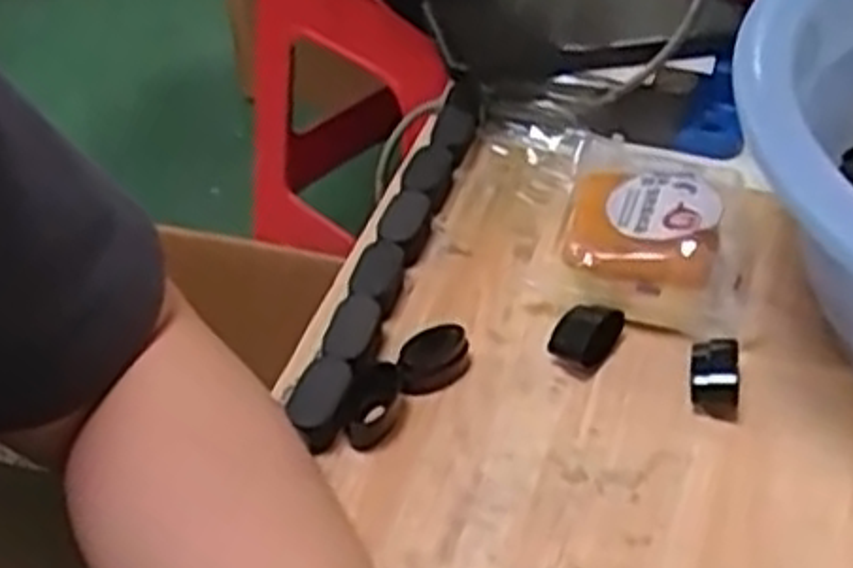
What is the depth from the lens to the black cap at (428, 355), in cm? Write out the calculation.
Edge pixels: (396, 364), (469, 363)
Real size across the line of sight ≈ 3.0 cm
Size in pixels = √((469 - 396)² + (364 - 363)²) = 73 px
Focal length ≈ 1150 px
Depth = focal length · real size / size in pixels = 1150 · 3.0 / 73 = 47.3 cm
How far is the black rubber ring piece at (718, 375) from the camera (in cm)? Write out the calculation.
Edge pixels: (715, 339), (715, 418)
Real size across the line of sight ≈ 3.2 cm
Size in pixels = 418 - 339 = 79 px
Depth = focal length · real size / size in pixels = 1150 · 3.2 / 79 = 46.6 cm
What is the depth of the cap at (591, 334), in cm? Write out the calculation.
Edge pixels: (609, 307), (575, 369)
Real size across the line of sight ≈ 2.9 cm
Size in pixels = √((609 - 575)² + (369 - 307)²) = 71 px
Depth = focal length · real size / size in pixels = 1150 · 2.9 / 71 = 47.0 cm
